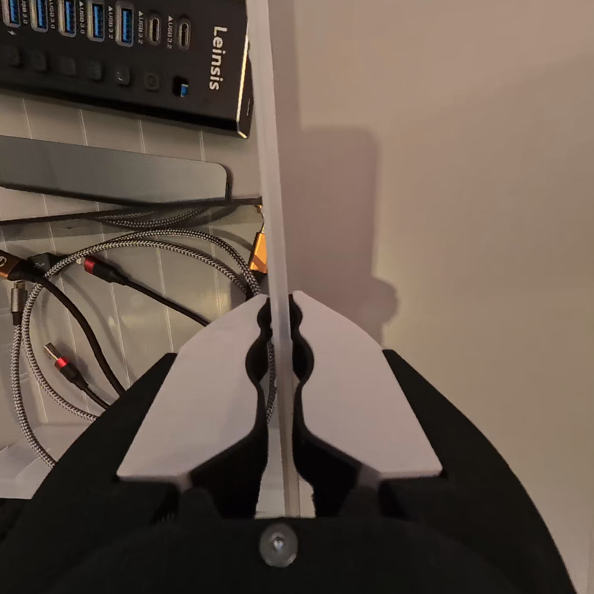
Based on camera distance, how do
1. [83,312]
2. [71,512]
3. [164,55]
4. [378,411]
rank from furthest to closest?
[83,312] → [164,55] → [378,411] → [71,512]

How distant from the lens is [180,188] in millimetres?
182

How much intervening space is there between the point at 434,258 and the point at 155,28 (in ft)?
0.57

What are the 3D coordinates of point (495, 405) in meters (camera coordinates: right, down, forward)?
(0.117, 0.066, 0.195)

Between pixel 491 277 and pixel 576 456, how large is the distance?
12.1cm

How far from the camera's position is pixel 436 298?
188 mm

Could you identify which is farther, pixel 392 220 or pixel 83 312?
pixel 83 312

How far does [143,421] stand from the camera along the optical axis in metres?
0.07

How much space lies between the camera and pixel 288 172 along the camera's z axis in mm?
185

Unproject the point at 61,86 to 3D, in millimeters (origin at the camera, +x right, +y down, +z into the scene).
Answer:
(-113, -100, 159)

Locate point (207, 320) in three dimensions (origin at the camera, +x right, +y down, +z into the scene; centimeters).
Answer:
(-5.6, 1.6, 20.0)

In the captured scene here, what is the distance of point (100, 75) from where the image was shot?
157 millimetres

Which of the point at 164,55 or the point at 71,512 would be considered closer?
the point at 71,512

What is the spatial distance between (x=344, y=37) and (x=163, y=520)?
211mm

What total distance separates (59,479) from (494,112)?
22.1 centimetres

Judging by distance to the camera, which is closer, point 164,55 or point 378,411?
point 378,411

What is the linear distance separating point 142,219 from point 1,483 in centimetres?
17.2

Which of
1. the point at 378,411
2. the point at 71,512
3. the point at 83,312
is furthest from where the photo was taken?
the point at 83,312

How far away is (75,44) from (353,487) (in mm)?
212

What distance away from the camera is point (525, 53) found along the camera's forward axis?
16.8 centimetres

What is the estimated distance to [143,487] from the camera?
0.06 metres

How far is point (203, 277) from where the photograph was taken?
0.646ft

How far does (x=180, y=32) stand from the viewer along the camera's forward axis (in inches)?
5.98
